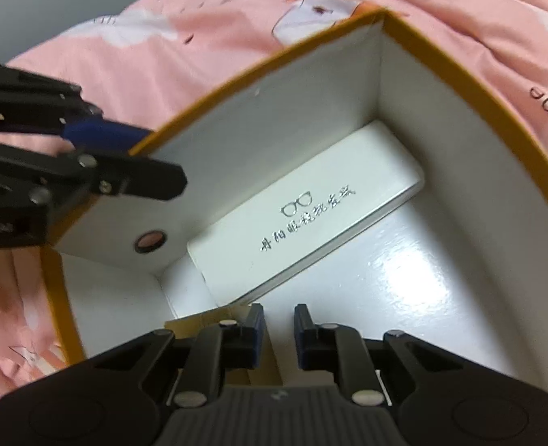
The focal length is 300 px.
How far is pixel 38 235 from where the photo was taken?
7.7cm

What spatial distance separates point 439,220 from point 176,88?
0.212m

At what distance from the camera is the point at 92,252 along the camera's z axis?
0.152m

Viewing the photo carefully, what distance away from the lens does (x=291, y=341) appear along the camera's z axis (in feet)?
0.615

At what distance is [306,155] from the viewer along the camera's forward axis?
191 mm

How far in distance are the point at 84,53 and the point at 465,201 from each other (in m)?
0.316

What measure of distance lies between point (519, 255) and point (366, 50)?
13.1cm

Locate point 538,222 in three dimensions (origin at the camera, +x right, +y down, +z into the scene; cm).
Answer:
(11.3, -0.2, 9.2)

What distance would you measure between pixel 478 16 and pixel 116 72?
1.066ft

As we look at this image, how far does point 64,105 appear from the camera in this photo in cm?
10.7

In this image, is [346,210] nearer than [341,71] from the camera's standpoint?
No

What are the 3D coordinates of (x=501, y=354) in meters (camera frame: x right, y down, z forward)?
(0.154, 0.088, 0.147)

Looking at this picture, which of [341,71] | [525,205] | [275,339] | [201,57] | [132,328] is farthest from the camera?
[201,57]

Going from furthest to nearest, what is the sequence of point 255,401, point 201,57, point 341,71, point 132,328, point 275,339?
1. point 201,57
2. point 275,339
3. point 132,328
4. point 341,71
5. point 255,401

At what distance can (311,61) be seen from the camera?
0.410 ft

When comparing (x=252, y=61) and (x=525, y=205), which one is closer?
(x=525, y=205)

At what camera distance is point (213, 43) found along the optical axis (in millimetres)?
237

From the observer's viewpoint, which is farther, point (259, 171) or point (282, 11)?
point (282, 11)

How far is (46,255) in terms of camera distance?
125 millimetres

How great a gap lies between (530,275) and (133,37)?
0.343 m

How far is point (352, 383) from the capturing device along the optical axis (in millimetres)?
58

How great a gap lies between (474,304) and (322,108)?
0.158 m

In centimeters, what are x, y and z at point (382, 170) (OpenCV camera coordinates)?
(6.7, -3.3, 17.6)
